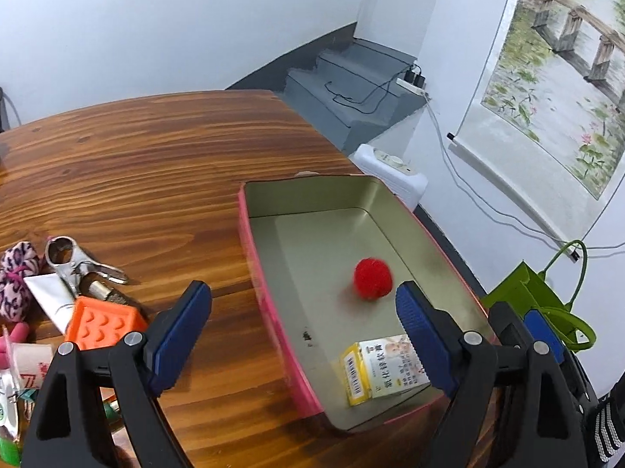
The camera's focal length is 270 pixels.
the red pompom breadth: 40 mm
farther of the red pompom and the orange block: The red pompom
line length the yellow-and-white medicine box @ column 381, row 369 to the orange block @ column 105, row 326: 190 mm
